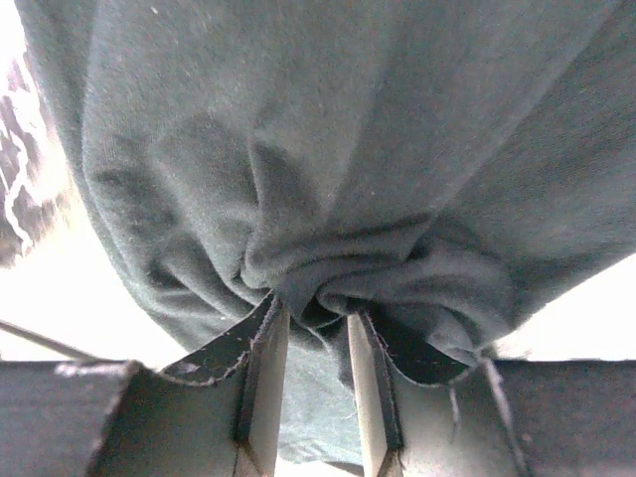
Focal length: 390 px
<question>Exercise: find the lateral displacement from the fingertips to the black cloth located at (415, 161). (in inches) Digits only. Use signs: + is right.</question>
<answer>1.0</answer>
